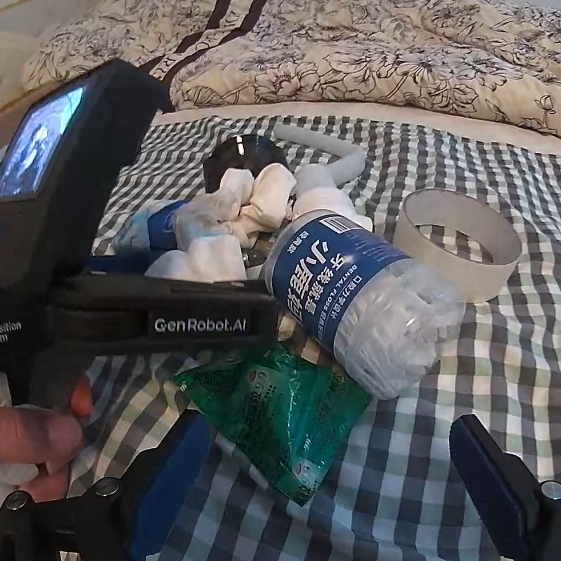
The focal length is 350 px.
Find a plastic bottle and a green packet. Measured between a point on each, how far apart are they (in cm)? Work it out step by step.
Plastic bottle: at (370, 303), depth: about 14.1 cm
Green packet: at (285, 409), depth: about 13.8 cm
Gap across the image: about 5.5 cm
Depth gap = 14.1 - 13.8 = 0.3 cm
Distance = sqrt(gap across the image^2 + depth gap^2) = sqrt(5.5^2 + 0.3^2) = 5.5 cm
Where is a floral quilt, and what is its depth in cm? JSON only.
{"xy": [227, 35], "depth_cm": 60.3}
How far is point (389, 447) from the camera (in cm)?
14.8
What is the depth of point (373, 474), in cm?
14.0
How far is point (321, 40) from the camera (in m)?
0.585
